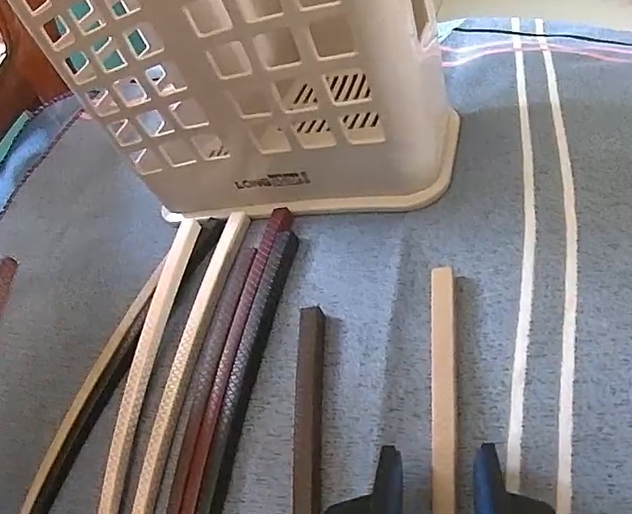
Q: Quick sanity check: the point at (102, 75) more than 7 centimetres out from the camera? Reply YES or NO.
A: YES
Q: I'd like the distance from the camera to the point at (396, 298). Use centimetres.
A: 15.7
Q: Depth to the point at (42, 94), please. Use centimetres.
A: 28.4
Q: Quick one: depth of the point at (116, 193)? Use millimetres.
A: 264
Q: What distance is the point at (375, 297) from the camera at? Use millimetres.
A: 160
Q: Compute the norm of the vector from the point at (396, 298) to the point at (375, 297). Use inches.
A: 0.3
